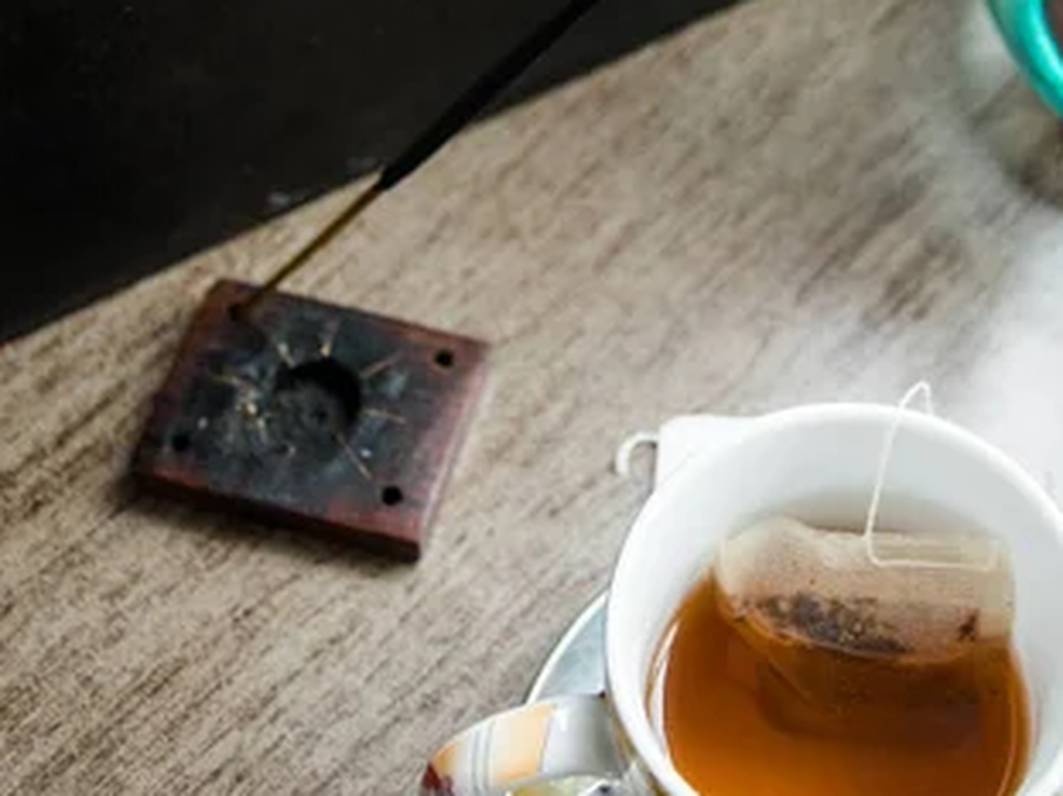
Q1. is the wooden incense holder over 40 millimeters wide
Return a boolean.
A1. true

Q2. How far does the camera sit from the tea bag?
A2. approximately 640 millimeters

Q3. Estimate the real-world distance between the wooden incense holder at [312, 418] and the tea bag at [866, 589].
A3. approximately 141 millimeters

